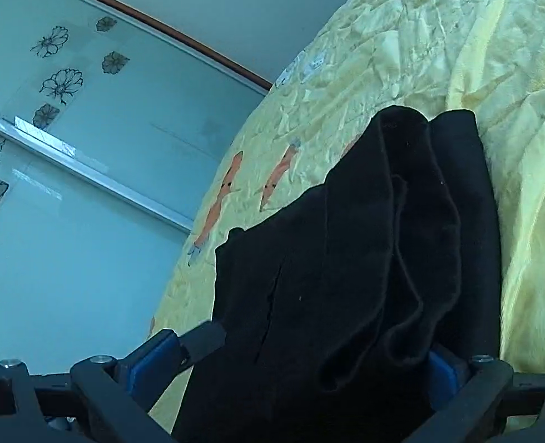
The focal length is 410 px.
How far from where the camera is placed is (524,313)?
4.66 inches

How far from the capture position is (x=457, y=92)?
0.698 feet

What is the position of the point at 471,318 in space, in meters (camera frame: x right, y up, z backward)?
(0.062, -0.030, -0.117)

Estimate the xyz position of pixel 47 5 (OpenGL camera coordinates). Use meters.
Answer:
(-0.971, 0.930, -1.422)

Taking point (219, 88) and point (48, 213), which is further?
point (219, 88)

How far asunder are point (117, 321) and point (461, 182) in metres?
1.143

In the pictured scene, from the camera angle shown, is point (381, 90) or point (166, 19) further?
point (166, 19)

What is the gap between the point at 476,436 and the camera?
0.062m

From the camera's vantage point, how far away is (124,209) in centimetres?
126.4

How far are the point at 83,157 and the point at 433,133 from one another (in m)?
1.284

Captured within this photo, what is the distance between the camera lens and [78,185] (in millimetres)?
1220

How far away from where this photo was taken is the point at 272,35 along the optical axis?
1601mm

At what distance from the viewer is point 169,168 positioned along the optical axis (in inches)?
54.27

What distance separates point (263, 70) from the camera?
175.2 centimetres

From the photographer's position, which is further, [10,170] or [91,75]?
[91,75]

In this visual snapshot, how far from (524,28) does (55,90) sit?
1.482 meters

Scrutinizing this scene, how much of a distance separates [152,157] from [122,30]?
2.190 ft
